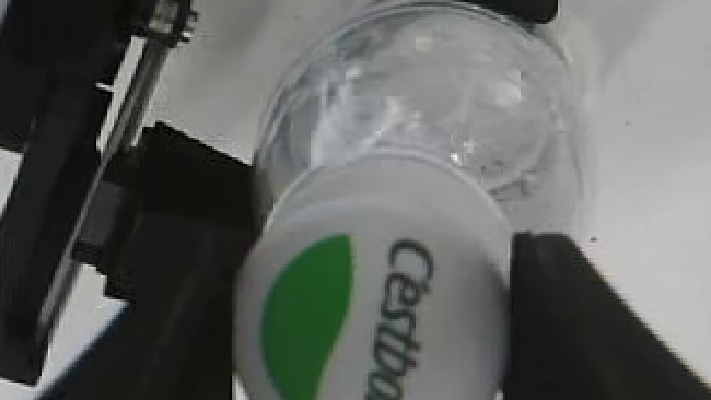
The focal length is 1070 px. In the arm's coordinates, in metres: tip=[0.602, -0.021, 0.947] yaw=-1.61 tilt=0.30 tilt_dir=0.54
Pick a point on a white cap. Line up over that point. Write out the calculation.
White cap: pixel (370, 339)
Where the gripper would land: (375, 316)
Offset right in the picture ≈ 0.001 m
Offset up in the picture ≈ 0.001 m
Picture right, in the arm's axes = (cos(yaw), sin(yaw)) = (cos(-1.61), sin(-1.61)) = (-0.039, -0.999)
Picture up, in the arm's axes = (-sin(yaw), cos(yaw)) = (0.999, -0.039)
Move = offset right * picture right + offset up * picture up = 0.001 * (-0.039, -0.999) + 0.001 * (0.999, -0.039) = (0.001, -0.001) m
Goal = tip + move = (0.602, -0.021) + (0.001, -0.001) = (0.603, -0.022) m
Distance to move = sqrt(0.001^2 + (-0.001)^2) = 0.001 m
Lined up already (within 0.02 m)? 0.001 < 0.02, so yes
